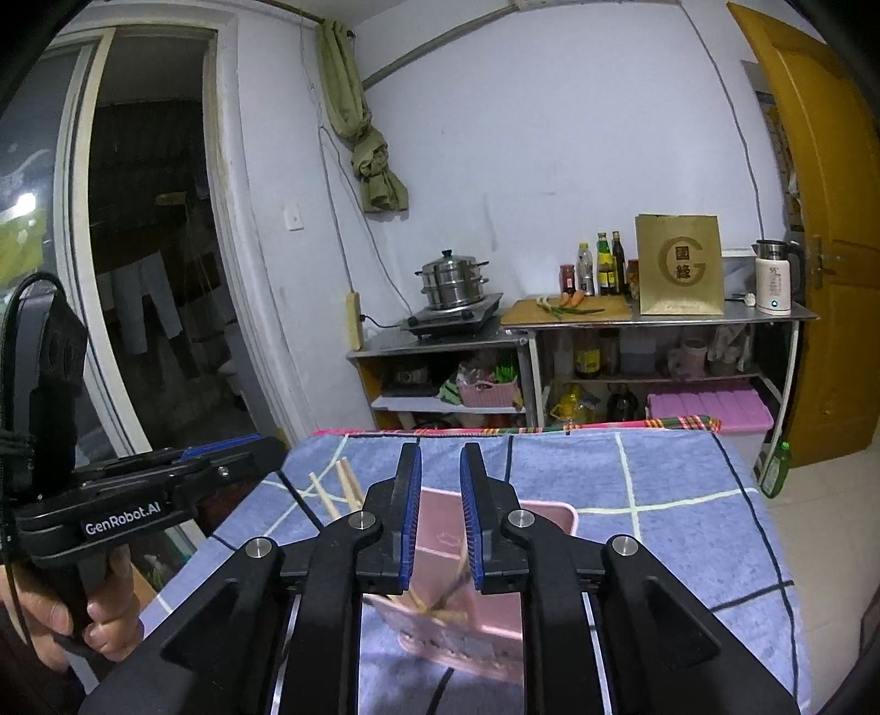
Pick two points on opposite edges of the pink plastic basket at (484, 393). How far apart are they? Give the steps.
Physical span ≈ 21.5 cm
Opposite edges: (460, 394), (516, 393)
Span in pixels = √((516 - 460)² + (394 - 393)²) = 56 px
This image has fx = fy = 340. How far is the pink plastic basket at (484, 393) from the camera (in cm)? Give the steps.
Distance = focal length · physical span / span in pixels = 340 · 21.5 / 56 = 130.5 cm
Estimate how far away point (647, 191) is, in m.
1.063
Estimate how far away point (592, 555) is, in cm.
6.7
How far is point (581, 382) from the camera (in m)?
1.361
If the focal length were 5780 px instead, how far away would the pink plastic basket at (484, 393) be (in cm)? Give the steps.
Distance = focal length · physical span / span in pixels = 5780 · 21.5 / 56 = 2219.1 cm
